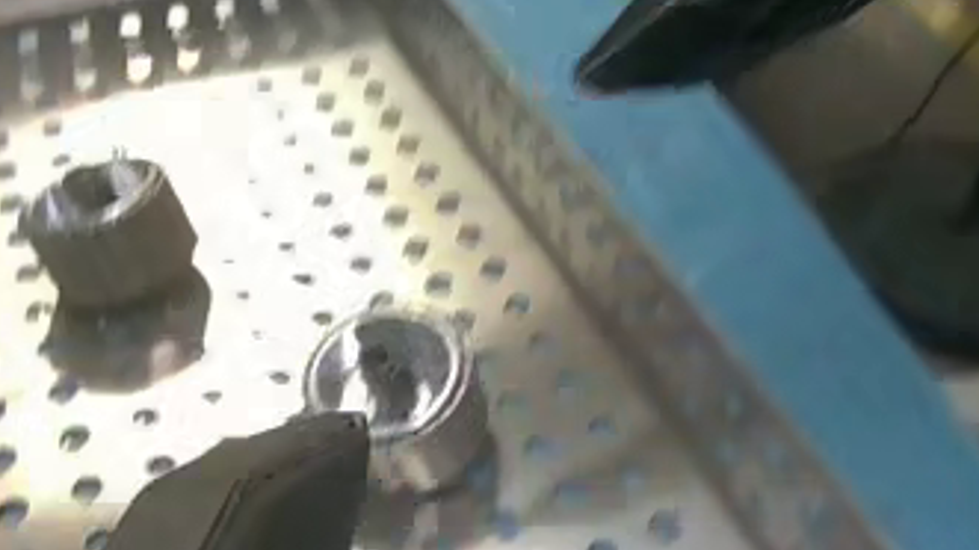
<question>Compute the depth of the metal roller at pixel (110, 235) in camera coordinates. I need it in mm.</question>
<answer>The camera is 255 mm from the metal roller at pixel (110, 235).</answer>
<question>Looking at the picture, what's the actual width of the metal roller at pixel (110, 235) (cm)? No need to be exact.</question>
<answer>roughly 3 cm</answer>
